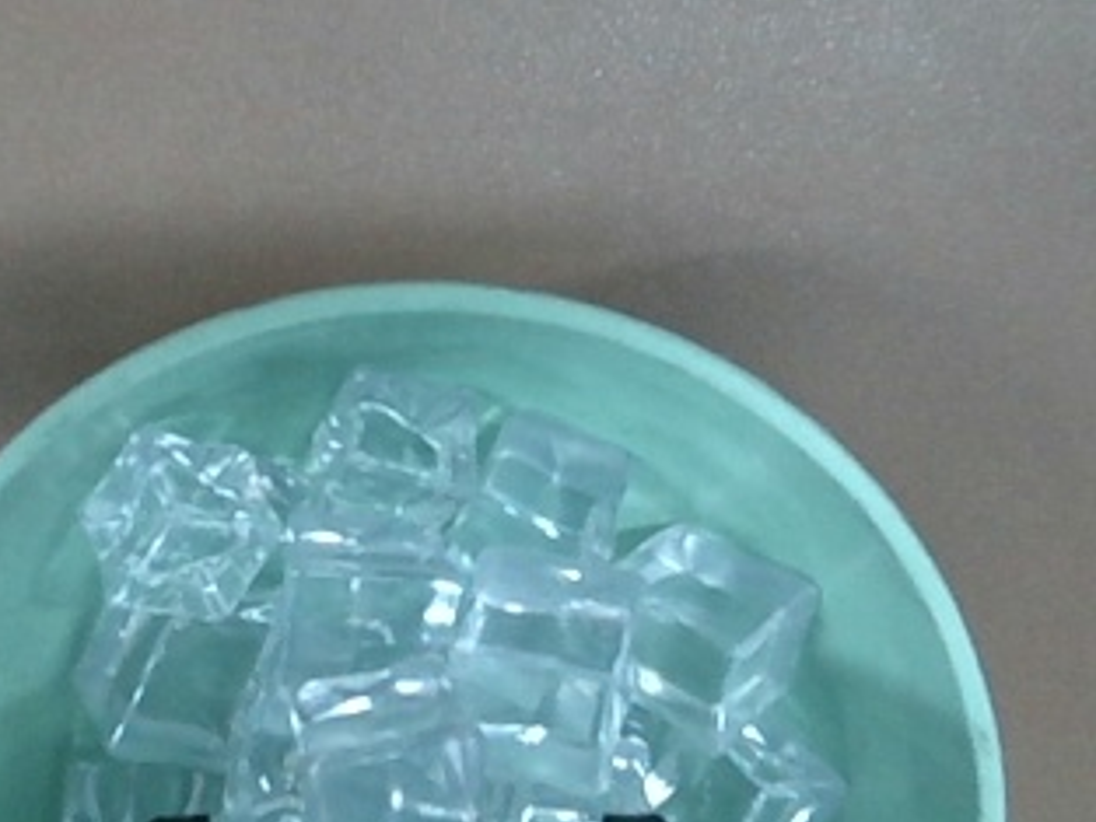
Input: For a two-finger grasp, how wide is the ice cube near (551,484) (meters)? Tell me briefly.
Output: Something like 0.019 m.
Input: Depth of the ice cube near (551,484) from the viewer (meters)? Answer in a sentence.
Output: Its depth is about 0.181 m.
